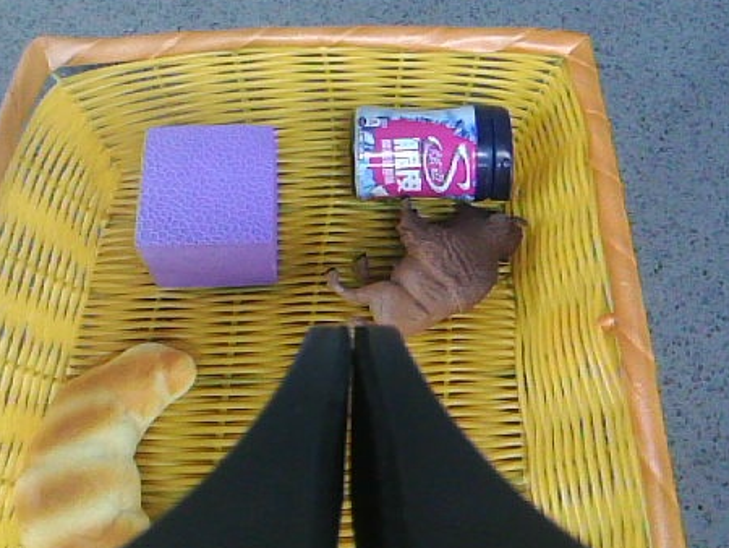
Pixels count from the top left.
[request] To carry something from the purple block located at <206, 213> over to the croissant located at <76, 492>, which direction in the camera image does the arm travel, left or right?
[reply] Left.
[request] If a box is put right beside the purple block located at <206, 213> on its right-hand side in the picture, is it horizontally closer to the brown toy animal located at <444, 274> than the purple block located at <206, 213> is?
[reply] Yes.
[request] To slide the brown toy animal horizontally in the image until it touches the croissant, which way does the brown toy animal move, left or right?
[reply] Left.
